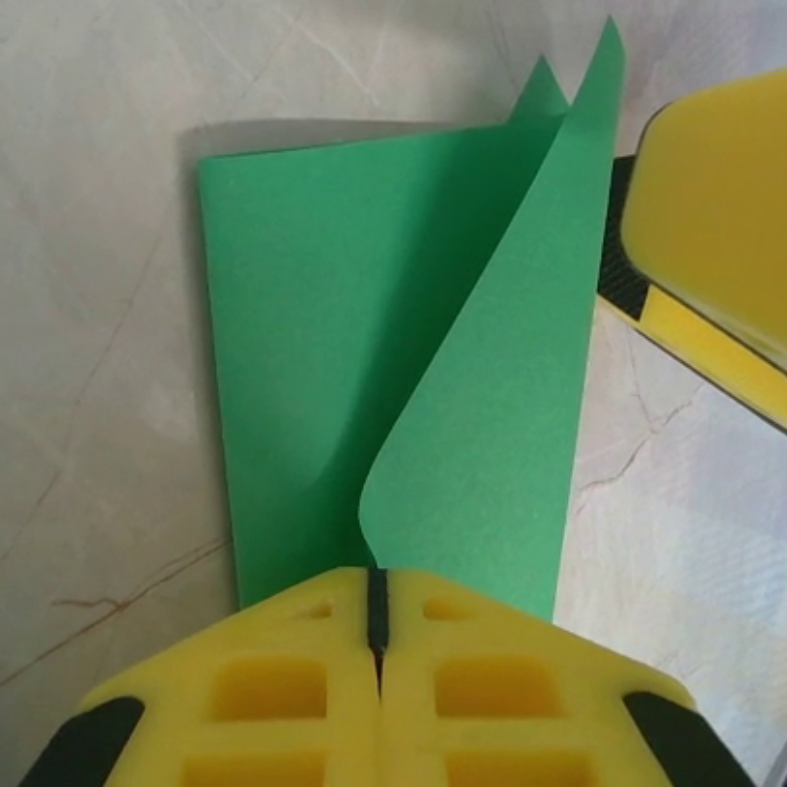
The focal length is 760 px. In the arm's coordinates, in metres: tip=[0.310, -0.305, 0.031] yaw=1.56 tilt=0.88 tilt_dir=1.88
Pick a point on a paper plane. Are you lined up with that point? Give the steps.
Paper plane: at (501, 381)
Going straight down, the gripper lands at: (311, 578)
Gap right in the picture ≈ 0.026 m
Gap up in the picture ≈ 0.023 m
Picture right, in the arm's axes = (cos(yaw), sin(yaw)) = (cos(1.56), sin(1.56)) = (0.011, 1.000)
Picture up, in the arm's axes = (-sin(yaw), cos(yaw)) = (-1.000, 0.011)
Move = gap right × picture right + gap up × picture up = 0.026 × (0.011, 1.000) + 0.023 × (-1.000, 0.011) = (-0.023, 0.026) m
Goal = tip + move = (0.310, -0.305) + (-0.023, 0.026) = (0.287, -0.279) m
Distance to move = √((-0.023)² + 0.026²) = 0.035 m
Lined up (within 0.02 m)? 0.035 ≥ 0.02, so no
